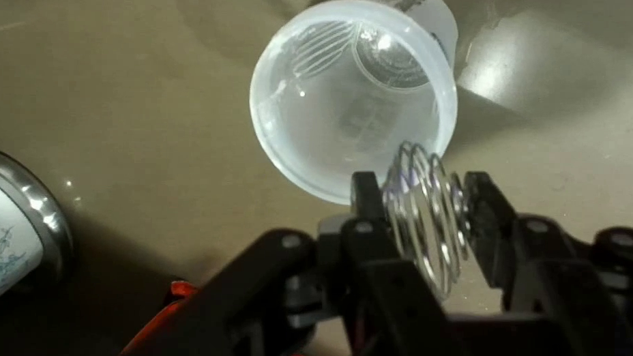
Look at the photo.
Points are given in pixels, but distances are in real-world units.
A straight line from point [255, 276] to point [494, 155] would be 27.2cm long.
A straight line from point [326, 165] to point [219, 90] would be 17.6cm long.
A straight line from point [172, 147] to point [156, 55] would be 8.3cm long.
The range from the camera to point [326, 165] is 25.1cm.
